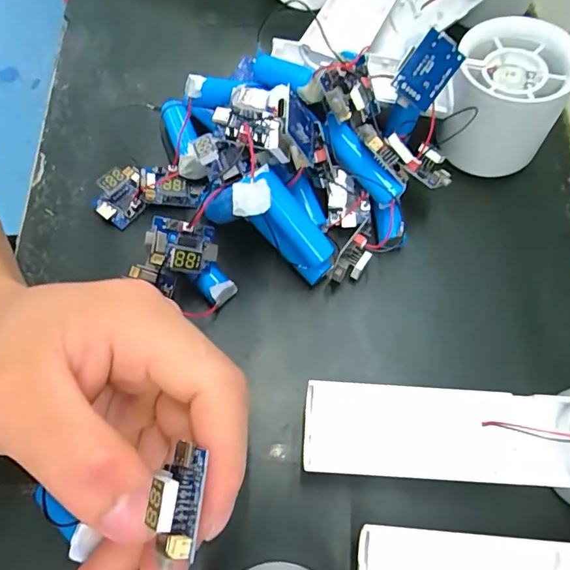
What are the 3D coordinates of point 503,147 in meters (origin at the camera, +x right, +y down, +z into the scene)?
(0.111, -0.070, 0.242)

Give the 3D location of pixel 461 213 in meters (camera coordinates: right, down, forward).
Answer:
(0.098, -0.039, 0.264)

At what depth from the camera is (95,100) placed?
11.02 inches

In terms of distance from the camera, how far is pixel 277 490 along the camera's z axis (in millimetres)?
204

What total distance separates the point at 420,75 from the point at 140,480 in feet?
0.653

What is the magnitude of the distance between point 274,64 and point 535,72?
0.129m

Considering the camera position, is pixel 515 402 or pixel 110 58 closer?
pixel 515 402

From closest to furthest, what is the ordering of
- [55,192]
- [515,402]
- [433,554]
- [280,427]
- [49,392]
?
1. [49,392]
2. [433,554]
3. [515,402]
4. [280,427]
5. [55,192]

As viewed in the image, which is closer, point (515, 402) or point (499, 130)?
point (515, 402)

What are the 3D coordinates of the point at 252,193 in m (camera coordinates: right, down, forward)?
(-0.012, -0.035, 0.182)

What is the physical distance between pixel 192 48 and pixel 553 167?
23.2 centimetres

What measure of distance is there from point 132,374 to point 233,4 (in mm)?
280

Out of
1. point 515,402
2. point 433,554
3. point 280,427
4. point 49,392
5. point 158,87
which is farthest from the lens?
point 158,87

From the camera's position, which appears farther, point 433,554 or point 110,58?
point 110,58

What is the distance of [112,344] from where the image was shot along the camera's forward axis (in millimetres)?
140

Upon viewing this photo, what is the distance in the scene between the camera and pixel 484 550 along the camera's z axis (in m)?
0.167

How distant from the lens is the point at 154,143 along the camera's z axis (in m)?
0.261

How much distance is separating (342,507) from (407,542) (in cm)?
3.5

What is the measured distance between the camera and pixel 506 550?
0.168 meters

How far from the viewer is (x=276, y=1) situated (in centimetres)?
31.8

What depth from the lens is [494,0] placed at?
28.4 cm

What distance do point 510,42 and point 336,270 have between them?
0.474 feet

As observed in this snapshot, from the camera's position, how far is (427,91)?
0.219 meters
